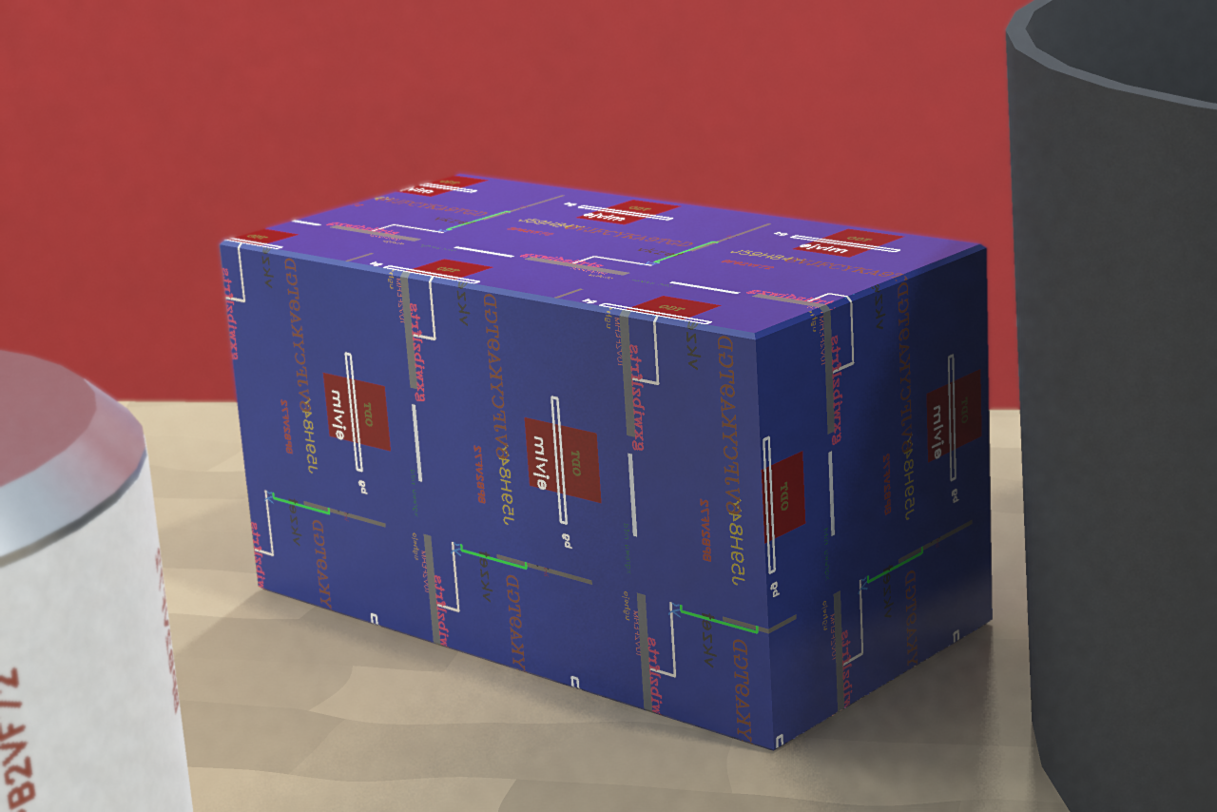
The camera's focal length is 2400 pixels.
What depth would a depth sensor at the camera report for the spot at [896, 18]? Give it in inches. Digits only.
106.4
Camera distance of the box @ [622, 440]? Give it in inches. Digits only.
15.6
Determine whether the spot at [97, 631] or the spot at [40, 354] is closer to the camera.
spot at [97, 631]
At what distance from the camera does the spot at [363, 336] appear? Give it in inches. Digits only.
17.1
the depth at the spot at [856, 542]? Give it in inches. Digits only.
15.8
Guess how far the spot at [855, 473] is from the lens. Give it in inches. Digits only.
15.6
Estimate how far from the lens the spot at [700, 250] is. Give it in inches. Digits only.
16.7
